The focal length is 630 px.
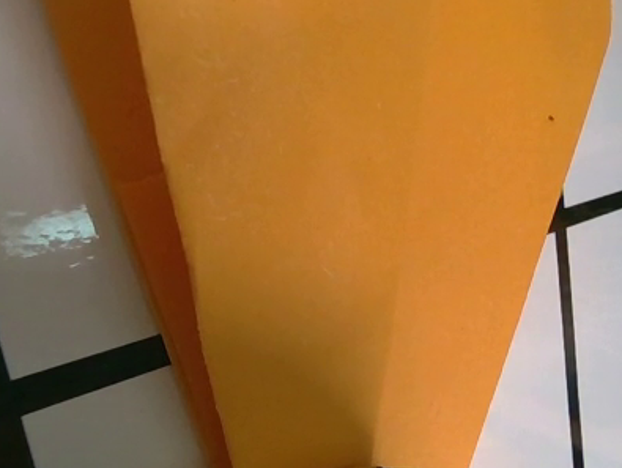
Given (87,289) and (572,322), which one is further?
(572,322)

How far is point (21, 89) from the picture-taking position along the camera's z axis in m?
0.067

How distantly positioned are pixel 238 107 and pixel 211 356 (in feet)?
0.097

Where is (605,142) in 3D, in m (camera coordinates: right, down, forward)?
(0.063, -0.020, 0.128)

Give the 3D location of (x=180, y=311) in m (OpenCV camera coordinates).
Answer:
(-0.015, 0.009, 0.075)

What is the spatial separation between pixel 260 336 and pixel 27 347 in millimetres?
26

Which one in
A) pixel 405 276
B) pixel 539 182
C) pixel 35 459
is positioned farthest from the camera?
pixel 539 182

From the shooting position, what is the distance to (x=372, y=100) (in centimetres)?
8.5

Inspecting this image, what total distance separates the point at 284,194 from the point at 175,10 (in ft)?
0.078

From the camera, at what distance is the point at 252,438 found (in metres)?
0.080

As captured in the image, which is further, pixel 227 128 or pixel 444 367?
pixel 444 367

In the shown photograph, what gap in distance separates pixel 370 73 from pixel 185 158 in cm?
2.9

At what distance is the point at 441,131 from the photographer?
9.5 centimetres

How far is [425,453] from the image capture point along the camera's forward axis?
3.83 inches

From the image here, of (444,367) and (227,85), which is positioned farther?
(444,367)

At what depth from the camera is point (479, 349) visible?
0.336 ft

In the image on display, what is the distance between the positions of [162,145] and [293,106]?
1.7 cm

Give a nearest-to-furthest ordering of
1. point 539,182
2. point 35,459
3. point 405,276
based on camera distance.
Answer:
point 35,459 → point 405,276 → point 539,182

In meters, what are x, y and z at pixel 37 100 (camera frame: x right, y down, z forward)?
(-0.028, -0.014, 0.068)

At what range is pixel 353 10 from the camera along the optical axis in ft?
0.271

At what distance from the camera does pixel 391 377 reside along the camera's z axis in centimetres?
9.0

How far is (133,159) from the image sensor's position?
0.070 m

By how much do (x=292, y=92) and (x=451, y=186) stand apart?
0.032 m
